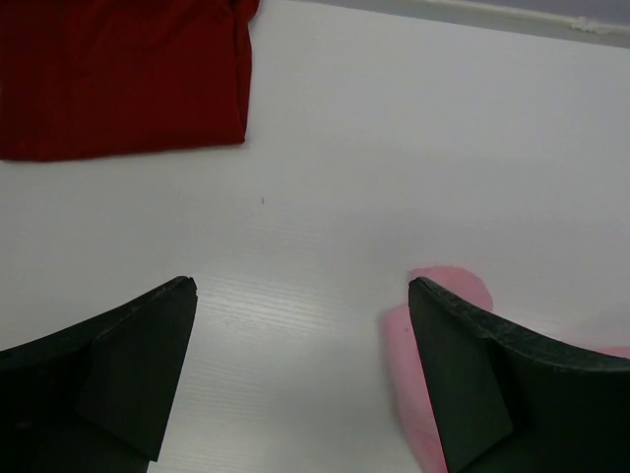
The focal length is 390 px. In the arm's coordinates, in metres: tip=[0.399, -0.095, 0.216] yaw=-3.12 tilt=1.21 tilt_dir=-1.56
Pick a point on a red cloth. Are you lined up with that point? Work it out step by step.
Red cloth: at (103, 78)
Where the gripper would land, going straight down: (307, 331)
Offset right in the picture ≈ -0.202 m
Offset up in the picture ≈ 0.241 m
Picture right, in the arm's axes = (cos(yaw), sin(yaw)) = (cos(-3.12), sin(-3.12)) = (-1.000, -0.022)
Picture up, in the arm's axes = (-sin(yaw), cos(yaw)) = (0.022, -1.000)
Move = offset right * picture right + offset up * picture up = -0.202 * (-1.000, -0.022) + 0.241 * (0.022, -1.000) = (0.207, -0.237) m
Goal = tip + move = (0.399, -0.095) + (0.207, -0.237) = (0.606, -0.332) m
Distance to move = sqrt(0.207^2 + (-0.237)^2) = 0.315 m
Lined up (within 0.02 m)? 0.315 >= 0.02, so no
